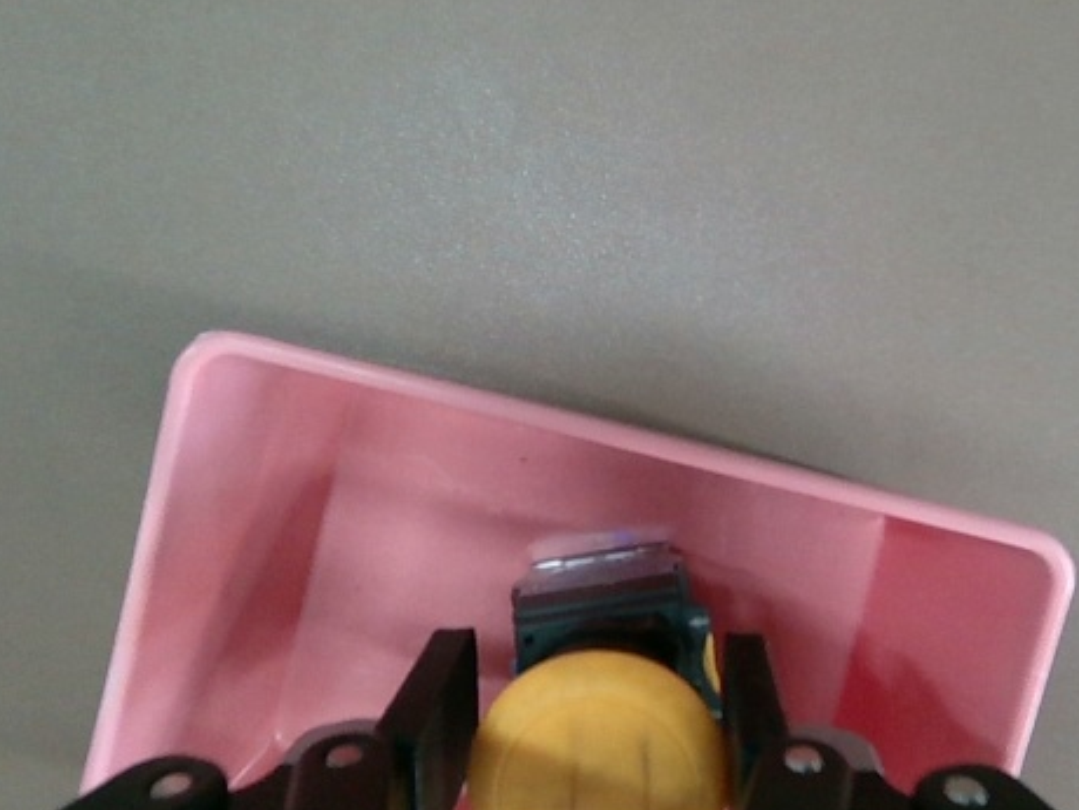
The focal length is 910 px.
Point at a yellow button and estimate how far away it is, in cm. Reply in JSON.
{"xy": [599, 757], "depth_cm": 13.1}
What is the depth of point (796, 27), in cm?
20.7
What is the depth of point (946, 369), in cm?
21.3
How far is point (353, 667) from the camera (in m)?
0.207
